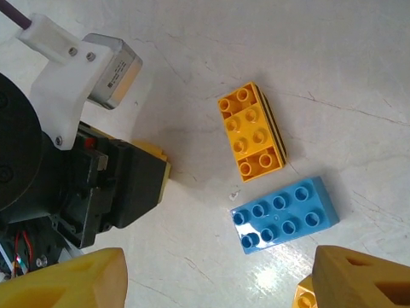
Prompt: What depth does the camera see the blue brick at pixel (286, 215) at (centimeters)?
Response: Approximately 21.3 centimeters

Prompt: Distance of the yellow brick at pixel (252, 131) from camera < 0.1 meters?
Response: No

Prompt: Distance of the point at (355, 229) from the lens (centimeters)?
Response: Approximately 20.5 centimeters

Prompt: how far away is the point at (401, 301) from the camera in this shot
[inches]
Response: Approximately 2.9 inches

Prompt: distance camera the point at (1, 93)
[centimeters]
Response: Approximately 12.3 centimeters

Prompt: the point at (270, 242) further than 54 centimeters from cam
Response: No

